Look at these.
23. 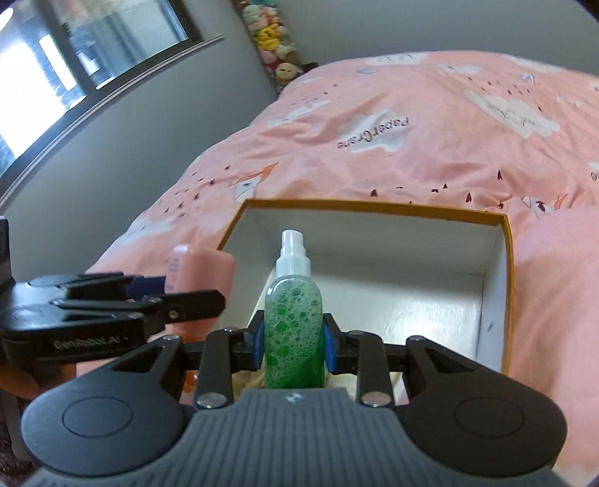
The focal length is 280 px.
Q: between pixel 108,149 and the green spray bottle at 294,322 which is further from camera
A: pixel 108,149
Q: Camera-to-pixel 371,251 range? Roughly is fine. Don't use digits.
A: thirty-four centimetres
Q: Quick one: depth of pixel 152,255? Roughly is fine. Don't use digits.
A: forty centimetres
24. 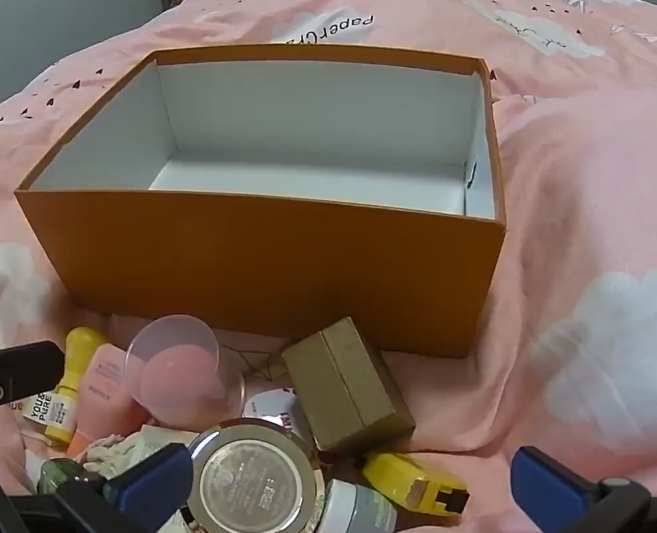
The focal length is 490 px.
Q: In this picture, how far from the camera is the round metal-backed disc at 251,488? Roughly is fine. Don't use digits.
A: twenty-two centimetres
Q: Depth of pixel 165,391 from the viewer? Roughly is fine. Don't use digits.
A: twenty-seven centimetres
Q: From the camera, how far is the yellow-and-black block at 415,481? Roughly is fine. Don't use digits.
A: twenty-one centimetres
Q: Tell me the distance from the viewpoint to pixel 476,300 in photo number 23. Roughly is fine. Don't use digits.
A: twenty-eight centimetres
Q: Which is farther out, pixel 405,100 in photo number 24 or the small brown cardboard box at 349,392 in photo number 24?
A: pixel 405,100 in photo number 24
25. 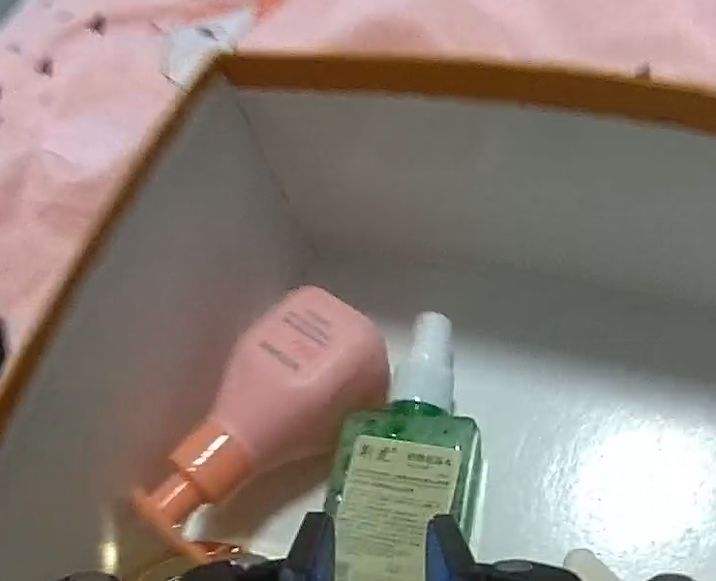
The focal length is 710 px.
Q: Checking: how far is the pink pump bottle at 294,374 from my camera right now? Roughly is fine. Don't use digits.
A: twenty-four centimetres
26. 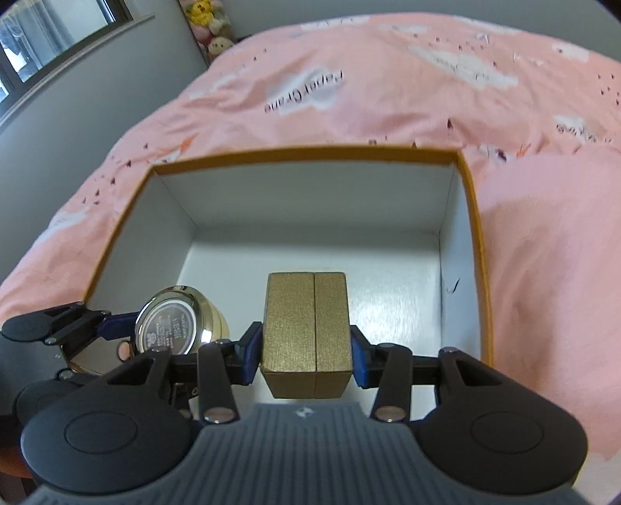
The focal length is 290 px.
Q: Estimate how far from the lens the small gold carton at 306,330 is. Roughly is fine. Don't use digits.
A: thirteen centimetres
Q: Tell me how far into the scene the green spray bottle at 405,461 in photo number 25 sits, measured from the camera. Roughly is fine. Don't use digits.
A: twenty-three centimetres
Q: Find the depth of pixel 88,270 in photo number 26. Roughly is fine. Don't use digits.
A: thirty centimetres
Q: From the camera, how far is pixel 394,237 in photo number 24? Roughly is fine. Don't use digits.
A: twenty-four centimetres
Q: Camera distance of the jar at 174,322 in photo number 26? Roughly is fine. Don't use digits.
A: eighteen centimetres
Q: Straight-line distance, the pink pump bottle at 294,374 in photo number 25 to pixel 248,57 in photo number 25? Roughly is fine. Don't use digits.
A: eleven centimetres
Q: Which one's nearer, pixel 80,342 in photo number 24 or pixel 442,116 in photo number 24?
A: pixel 80,342 in photo number 24
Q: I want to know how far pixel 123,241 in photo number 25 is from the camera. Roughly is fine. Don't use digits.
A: twenty-one centimetres
